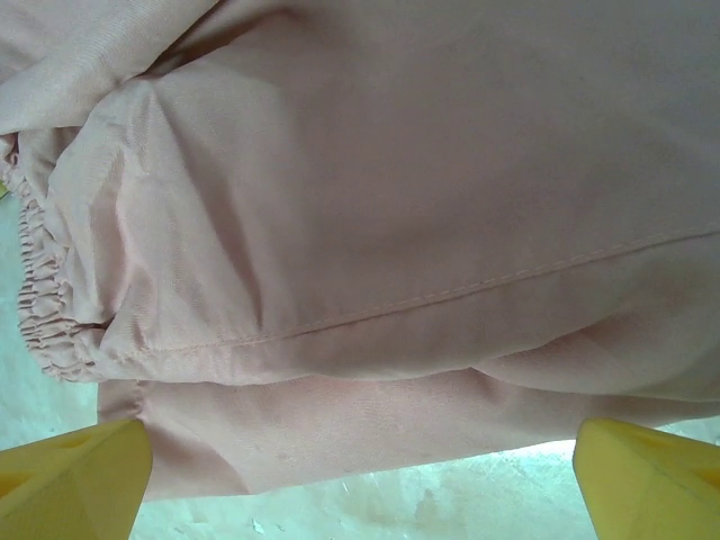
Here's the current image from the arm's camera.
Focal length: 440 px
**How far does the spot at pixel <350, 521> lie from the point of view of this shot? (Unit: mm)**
about 185 mm

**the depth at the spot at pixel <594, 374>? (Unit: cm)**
about 10.3 cm

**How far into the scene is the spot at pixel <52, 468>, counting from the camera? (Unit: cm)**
about 6.9 cm

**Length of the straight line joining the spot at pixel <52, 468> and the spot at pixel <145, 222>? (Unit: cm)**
about 8.5 cm

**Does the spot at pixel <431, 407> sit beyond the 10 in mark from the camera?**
no

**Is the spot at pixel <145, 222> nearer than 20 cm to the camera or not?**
yes

